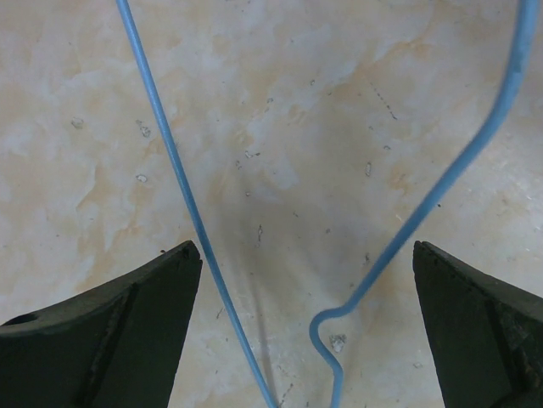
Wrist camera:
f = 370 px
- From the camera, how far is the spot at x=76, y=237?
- I'd say 20.8 cm.
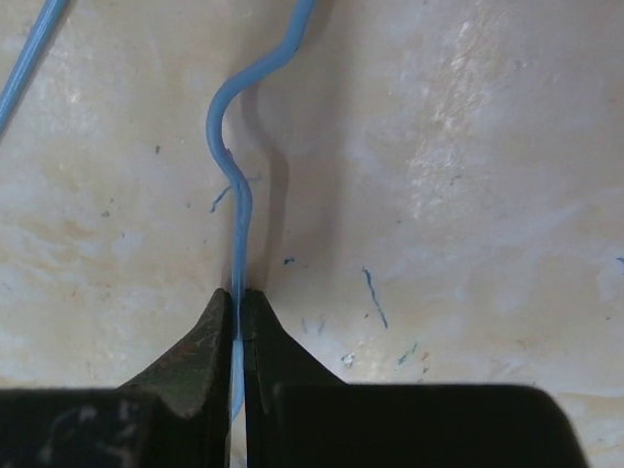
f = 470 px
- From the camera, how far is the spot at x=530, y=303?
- I'd say 14.6 cm.
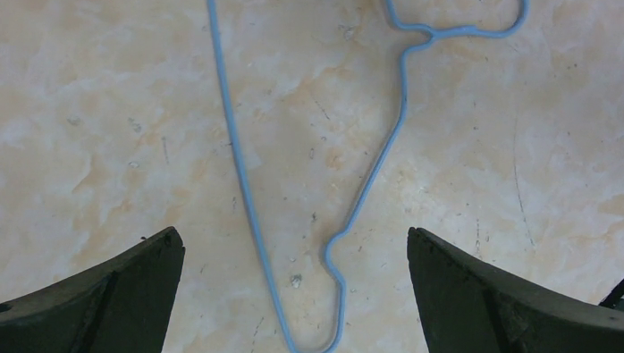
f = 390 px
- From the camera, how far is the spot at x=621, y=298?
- I'd say 28.5 cm.
